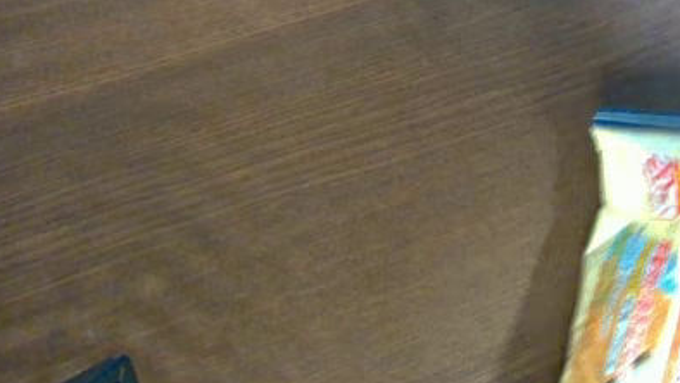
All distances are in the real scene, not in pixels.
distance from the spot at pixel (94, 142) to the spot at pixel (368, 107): 16.9 cm.
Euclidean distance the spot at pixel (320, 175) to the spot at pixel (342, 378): 12.4 cm.
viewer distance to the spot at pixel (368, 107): 35.5 cm.
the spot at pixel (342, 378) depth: 34.0 cm.
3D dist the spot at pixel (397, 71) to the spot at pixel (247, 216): 13.0 cm.
